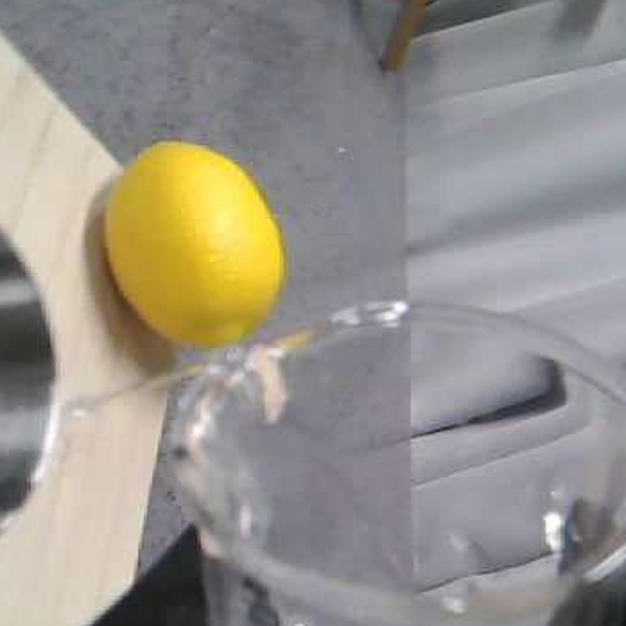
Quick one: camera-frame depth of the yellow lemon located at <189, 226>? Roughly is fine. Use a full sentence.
From the viewpoint of this photo, the yellow lemon located at <189, 226> is 13 inches away.
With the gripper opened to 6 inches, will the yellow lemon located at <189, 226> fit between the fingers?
Yes.
